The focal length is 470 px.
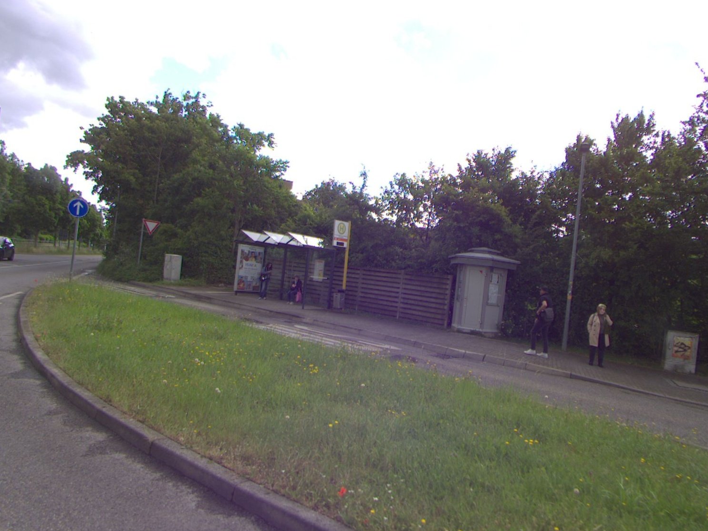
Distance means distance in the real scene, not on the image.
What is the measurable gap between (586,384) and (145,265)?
24.3 metres

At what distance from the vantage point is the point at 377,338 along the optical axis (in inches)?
523

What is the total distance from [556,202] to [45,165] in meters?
66.5

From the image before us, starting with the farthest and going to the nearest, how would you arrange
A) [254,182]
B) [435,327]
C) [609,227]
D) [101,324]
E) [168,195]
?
1. [168,195]
2. [254,182]
3. [435,327]
4. [609,227]
5. [101,324]

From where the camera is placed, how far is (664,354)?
13109 millimetres

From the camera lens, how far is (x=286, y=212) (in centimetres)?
2907

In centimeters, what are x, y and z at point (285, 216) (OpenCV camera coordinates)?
(-397, -272, 2815)

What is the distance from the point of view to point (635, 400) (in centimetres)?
860

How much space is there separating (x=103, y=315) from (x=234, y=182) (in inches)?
623

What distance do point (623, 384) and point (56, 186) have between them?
69230mm

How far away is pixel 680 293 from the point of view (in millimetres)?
13544

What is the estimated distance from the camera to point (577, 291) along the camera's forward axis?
50.4 feet

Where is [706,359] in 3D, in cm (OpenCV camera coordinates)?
(1168, 301, 1463)

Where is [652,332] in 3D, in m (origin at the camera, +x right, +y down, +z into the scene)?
(9.87, 2.13, 14.78)

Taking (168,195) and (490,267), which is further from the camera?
(168,195)

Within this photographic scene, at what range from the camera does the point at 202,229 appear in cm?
2550

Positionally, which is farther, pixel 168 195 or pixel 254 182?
pixel 168 195

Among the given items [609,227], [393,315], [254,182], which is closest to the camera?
[609,227]

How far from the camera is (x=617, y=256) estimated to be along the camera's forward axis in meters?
14.2

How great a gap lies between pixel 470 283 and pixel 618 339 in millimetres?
5404

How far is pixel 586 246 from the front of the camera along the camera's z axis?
14969 millimetres

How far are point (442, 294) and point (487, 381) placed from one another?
311 inches
